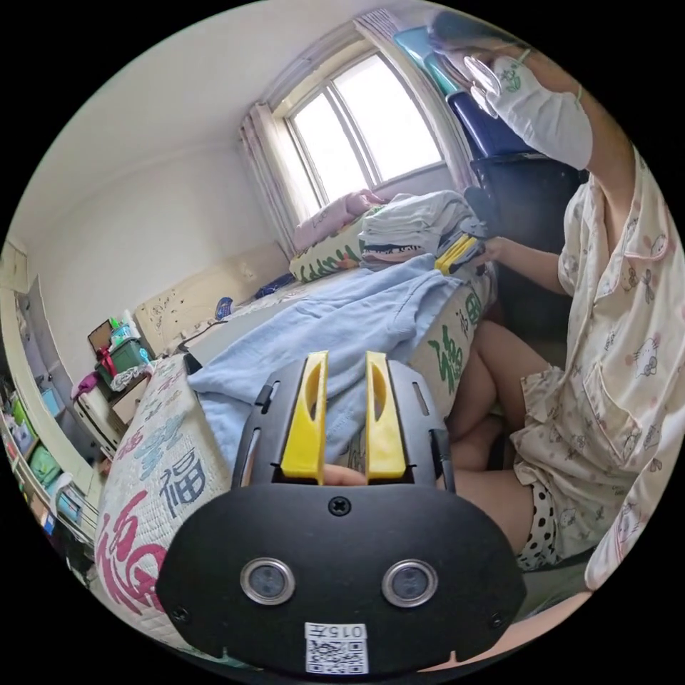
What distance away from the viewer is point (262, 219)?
2.167 m

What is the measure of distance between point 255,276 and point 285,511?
2.589 m

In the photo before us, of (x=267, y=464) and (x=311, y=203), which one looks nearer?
(x=267, y=464)

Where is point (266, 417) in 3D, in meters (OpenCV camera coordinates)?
(-0.034, 0.029, 0.077)

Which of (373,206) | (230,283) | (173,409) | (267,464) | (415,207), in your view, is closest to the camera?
(267,464)

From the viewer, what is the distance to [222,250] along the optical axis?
1.922 metres

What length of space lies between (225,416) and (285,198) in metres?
2.275

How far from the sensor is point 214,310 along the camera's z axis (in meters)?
1.861

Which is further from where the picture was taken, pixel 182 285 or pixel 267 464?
pixel 182 285

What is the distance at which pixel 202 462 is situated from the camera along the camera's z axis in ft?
0.552

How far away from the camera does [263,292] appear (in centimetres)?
194.6

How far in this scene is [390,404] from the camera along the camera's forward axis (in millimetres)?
85

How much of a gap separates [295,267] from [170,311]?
54.67 inches

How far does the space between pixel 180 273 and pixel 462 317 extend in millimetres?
2499

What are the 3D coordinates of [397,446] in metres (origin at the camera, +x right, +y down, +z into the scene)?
(0.019, 0.036, 0.068)

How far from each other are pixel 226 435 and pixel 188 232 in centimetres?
259.8

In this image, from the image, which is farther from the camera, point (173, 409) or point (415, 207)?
point (415, 207)

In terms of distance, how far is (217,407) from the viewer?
222mm

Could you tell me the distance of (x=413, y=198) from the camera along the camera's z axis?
57.5cm

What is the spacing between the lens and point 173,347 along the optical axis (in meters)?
1.329

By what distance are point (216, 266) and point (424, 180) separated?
2213 millimetres

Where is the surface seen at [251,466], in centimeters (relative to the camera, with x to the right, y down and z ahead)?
(-3.4, 4.2, 6.0)

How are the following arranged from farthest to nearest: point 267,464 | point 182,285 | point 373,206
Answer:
1. point 182,285
2. point 373,206
3. point 267,464
